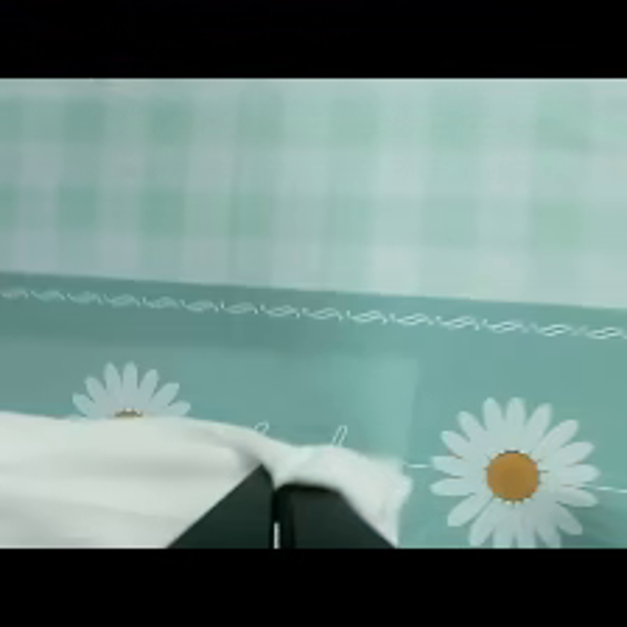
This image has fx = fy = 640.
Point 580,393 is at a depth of 490 mm.
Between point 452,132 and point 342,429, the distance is 255 mm.
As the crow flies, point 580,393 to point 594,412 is 18 mm.
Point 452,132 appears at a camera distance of 515 mm.
